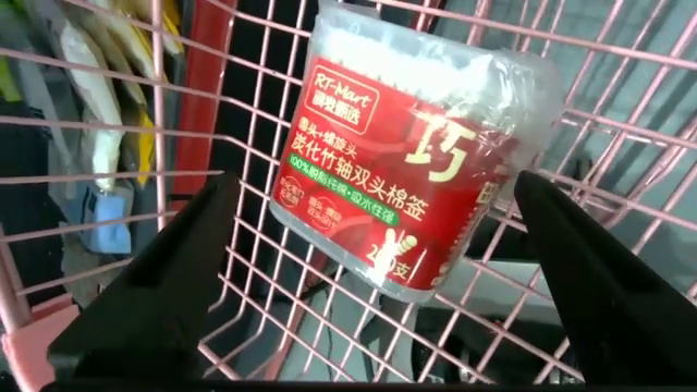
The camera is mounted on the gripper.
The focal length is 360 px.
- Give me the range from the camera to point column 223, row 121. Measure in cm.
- The depth is 49.3 cm.
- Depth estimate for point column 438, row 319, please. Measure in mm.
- 658 mm.
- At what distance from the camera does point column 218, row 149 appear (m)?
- 0.528 m from the camera.
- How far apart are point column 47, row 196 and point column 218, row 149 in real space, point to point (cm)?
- Around 37.6 cm.
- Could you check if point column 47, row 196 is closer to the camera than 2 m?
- yes
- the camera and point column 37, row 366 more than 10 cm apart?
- yes
